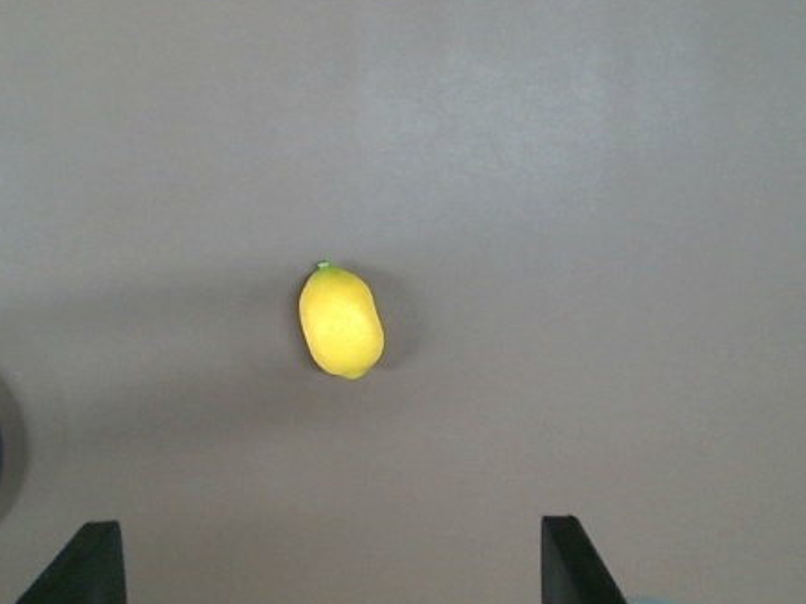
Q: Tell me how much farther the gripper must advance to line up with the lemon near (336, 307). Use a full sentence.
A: The along-axis distance from the fingertips to the lemon near (336, 307) works out to 370 mm.
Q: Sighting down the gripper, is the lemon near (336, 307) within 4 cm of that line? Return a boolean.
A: True
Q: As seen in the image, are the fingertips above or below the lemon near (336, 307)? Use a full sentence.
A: In the image, the fingertips are below the lemon near (336, 307).
